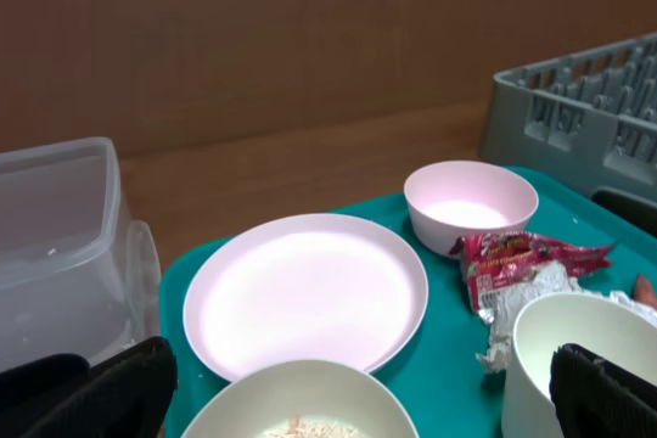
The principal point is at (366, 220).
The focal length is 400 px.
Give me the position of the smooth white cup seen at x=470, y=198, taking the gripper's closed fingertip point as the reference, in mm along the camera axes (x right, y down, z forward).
(111, -56, 319)
